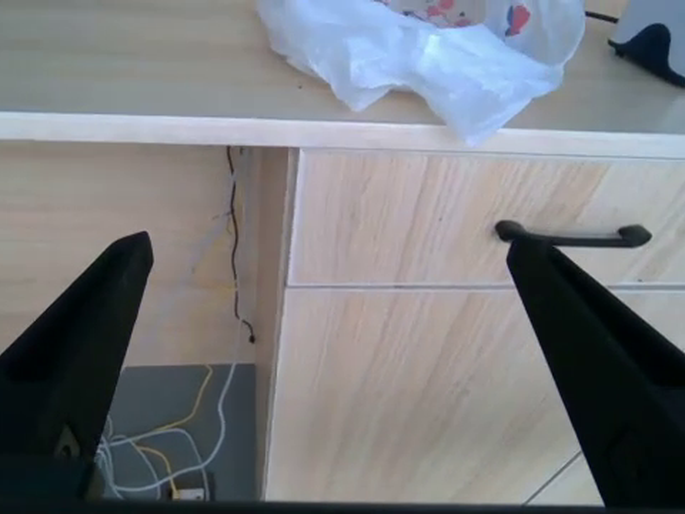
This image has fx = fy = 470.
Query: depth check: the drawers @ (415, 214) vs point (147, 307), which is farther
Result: point (147, 307)
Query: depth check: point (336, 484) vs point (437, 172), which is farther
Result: point (336, 484)
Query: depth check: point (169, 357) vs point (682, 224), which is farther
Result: point (169, 357)
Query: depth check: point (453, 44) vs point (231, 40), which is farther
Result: point (231, 40)
